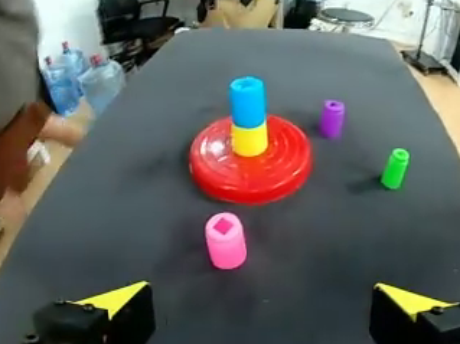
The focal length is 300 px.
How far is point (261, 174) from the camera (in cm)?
39.0
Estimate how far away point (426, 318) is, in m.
0.070
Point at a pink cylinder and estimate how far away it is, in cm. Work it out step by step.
Position in the image: (225, 241)
Edge pixels: (206, 244), (245, 238)
Size in pixels = √((245 − 206)² + (244 − 238)²) = 39 px
Real size ≈ 3.9 cm
Distance = focal length × real size / size in pixels = 300 × 3.9 / 39 = 30.0 cm
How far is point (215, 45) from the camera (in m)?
0.790
